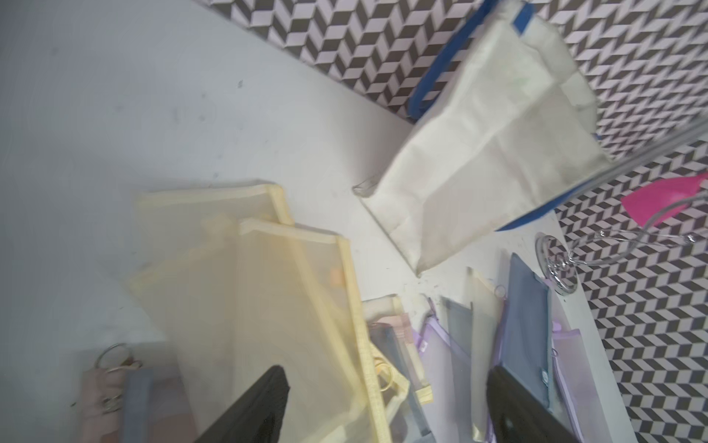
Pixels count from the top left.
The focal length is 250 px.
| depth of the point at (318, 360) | 237 mm |
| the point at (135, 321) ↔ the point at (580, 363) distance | 665 mm |
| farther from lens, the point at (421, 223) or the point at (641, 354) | the point at (641, 354) |
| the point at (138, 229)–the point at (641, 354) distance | 998 mm |
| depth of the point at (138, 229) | 219 mm |
